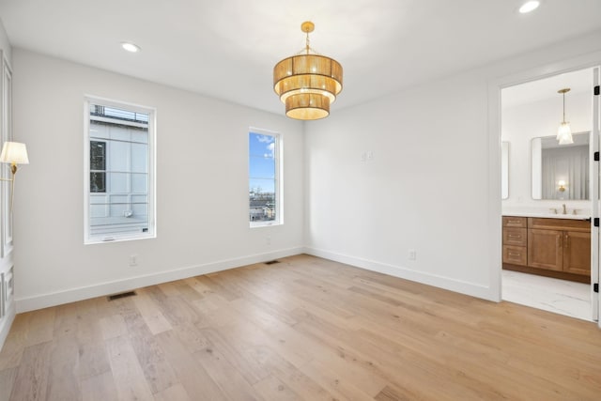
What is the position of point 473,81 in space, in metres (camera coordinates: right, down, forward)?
(2.10, -1.45, 3.27)

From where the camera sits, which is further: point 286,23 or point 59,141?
point 59,141

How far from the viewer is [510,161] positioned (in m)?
4.78

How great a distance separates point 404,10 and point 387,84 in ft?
5.19

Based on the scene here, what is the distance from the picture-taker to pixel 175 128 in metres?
3.86

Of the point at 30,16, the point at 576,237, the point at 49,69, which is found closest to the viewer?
the point at 30,16

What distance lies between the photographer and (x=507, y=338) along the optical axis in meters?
2.34

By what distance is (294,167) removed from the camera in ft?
17.6

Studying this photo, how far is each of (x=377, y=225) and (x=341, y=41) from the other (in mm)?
2698

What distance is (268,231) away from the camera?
16.3 ft

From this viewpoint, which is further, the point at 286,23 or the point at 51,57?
the point at 51,57

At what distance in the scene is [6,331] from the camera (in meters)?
2.34

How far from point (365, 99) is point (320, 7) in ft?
7.61

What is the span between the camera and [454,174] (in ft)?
11.3

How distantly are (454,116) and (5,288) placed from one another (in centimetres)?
501

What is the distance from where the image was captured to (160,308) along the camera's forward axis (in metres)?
2.95

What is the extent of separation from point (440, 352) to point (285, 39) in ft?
10.1

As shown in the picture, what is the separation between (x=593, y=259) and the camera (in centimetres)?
263

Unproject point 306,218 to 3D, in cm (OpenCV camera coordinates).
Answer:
(13, 37, 552)

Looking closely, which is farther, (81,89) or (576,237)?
(576,237)

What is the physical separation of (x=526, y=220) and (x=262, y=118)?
15.1 ft

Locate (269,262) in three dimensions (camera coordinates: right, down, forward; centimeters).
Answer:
(-57, 111, 484)

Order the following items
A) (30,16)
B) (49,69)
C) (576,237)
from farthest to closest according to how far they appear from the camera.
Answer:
(576,237) > (49,69) > (30,16)
